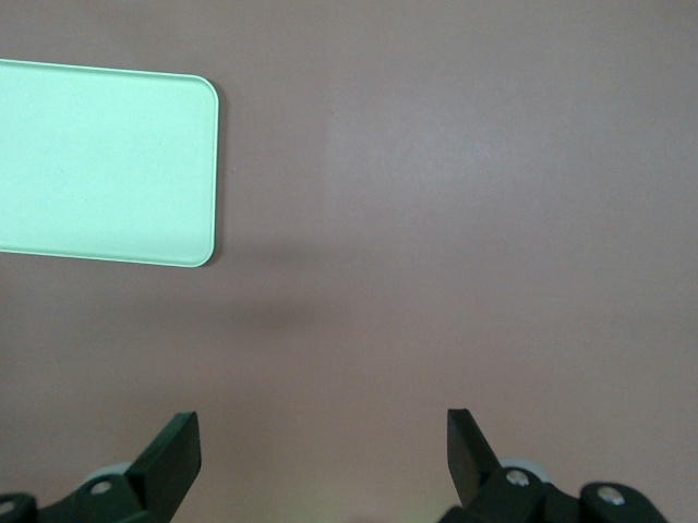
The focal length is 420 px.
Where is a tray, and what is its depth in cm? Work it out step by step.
Location: (107, 149)
Edge pixels: (98, 258), (114, 70)
Size in the image = sqrt((114 - 98)**2 + (258 - 70)**2) = 189 px
Real size ~ 26.5 cm
Distance from the camera = focal length * real size / size in the image = 420 * 26.5 / 189 = 58.9 cm
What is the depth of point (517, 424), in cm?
65.1
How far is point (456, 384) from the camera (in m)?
0.642
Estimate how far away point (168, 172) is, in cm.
59.5
